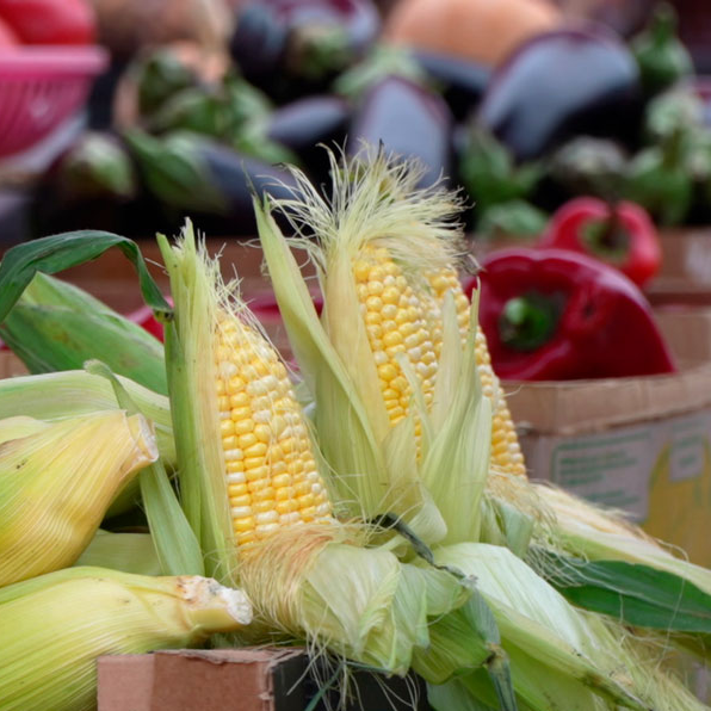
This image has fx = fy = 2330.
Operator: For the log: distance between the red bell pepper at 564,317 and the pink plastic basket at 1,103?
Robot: Straight line: 57.0 centimeters.
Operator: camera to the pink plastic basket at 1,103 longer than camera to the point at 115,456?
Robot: Yes.
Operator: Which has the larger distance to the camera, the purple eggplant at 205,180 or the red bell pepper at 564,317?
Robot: It would be the purple eggplant.
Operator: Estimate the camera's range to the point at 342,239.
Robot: The point at 342,239 sits about 93.4 centimeters away.
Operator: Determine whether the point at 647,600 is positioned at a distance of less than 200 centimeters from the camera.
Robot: Yes.
